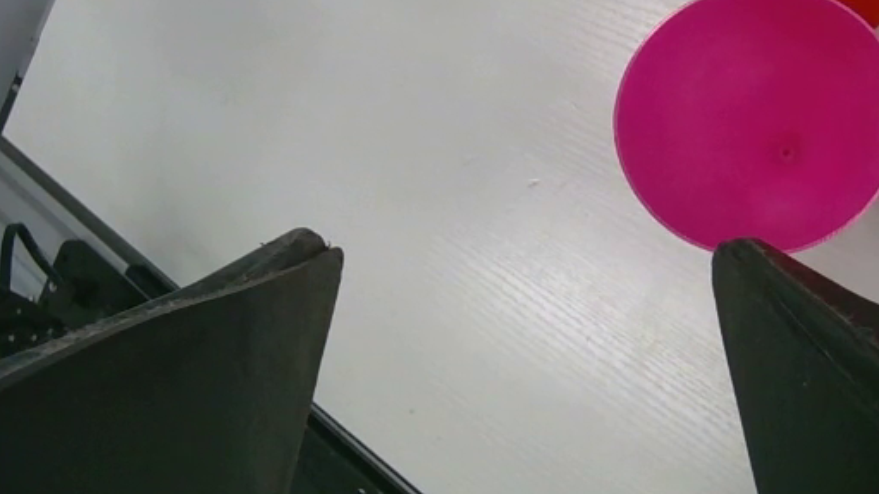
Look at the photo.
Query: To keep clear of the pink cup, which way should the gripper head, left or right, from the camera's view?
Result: left
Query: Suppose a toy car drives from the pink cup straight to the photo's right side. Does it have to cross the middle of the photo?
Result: no
